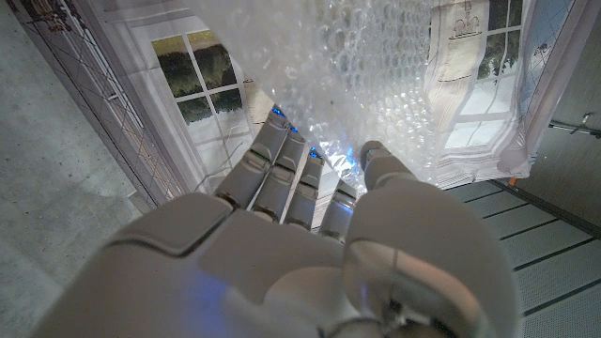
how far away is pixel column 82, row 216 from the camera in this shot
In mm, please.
562 mm
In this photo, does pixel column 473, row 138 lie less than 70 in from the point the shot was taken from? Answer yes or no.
Yes
